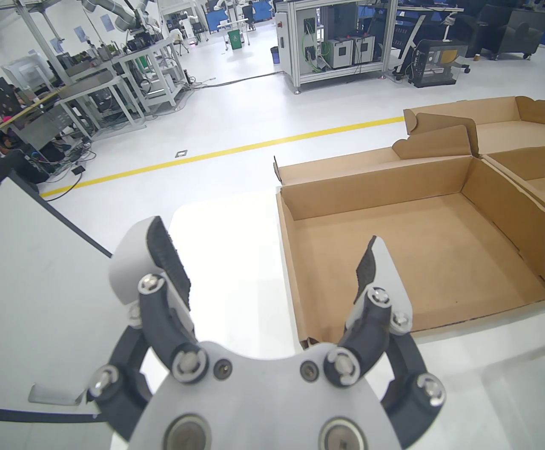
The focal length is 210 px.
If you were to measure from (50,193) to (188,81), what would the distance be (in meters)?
3.047

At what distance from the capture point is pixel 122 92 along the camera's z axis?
9.206 feet

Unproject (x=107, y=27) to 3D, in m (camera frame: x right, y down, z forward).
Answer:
(-3.261, -4.120, 3.722)

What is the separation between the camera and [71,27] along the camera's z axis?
11.847ft

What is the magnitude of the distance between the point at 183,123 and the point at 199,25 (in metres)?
4.617

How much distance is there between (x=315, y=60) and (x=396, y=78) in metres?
1.063

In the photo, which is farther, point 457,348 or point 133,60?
point 133,60

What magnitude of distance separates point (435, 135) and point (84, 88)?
3961 mm

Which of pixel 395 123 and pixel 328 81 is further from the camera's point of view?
pixel 328 81

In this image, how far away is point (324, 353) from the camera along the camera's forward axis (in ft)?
0.203

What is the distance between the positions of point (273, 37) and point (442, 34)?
3823 mm

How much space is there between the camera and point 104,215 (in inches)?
67.50

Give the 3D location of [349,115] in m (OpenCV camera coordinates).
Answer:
(0.853, -1.145, 2.041)

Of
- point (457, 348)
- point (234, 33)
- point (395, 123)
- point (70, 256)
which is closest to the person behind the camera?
point (457, 348)

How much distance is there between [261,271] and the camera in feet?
1.041

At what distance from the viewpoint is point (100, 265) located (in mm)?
509

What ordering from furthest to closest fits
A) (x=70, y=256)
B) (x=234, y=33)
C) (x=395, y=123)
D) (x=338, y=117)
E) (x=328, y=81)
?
1. (x=234, y=33)
2. (x=328, y=81)
3. (x=338, y=117)
4. (x=395, y=123)
5. (x=70, y=256)

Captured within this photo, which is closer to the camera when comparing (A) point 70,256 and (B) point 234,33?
(A) point 70,256

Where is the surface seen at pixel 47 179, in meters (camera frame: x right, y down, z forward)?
(-2.863, -0.637, 2.465)

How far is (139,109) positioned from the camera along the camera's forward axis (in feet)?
9.772

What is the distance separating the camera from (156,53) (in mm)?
2941

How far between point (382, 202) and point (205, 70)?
5280mm

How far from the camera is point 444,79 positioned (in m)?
2.175
